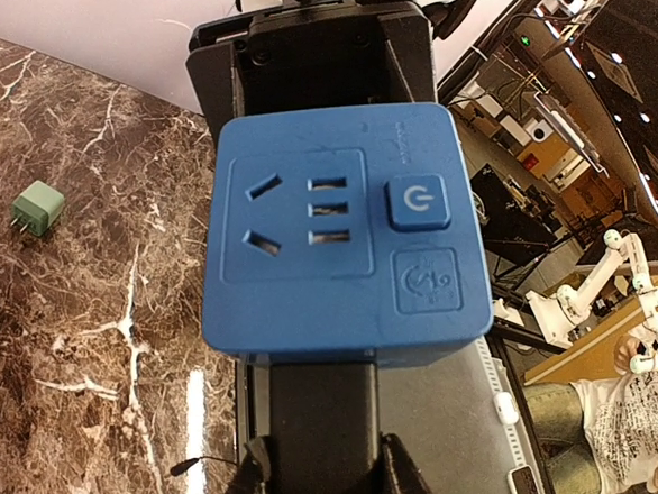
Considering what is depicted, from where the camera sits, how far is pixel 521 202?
332.6 centimetres

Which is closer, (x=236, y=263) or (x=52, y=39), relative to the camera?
(x=236, y=263)

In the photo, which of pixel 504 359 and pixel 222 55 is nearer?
pixel 222 55

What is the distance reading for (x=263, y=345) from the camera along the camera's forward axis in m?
0.070

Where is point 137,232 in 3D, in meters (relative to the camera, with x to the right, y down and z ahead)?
(-0.208, -0.016, 0.384)

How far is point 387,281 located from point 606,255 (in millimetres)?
1053

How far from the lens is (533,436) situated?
0.586 meters

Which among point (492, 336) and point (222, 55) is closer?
point (222, 55)

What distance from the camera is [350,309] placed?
0.071 meters

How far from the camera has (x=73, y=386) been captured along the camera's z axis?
0.247 m

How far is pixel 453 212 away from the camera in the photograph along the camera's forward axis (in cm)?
7.7

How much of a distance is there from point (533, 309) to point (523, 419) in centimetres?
36.3

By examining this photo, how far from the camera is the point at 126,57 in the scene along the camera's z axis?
0.562 metres

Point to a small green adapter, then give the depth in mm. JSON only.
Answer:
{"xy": [37, 209], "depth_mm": 289}

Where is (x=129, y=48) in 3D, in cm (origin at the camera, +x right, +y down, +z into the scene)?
(-34.7, -34.8, 55.2)

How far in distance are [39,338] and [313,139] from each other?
0.304 m

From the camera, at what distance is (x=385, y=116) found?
0.089m

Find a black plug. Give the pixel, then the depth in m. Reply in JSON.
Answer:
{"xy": [322, 422], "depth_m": 0.078}

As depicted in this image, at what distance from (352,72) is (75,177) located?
37.2 cm
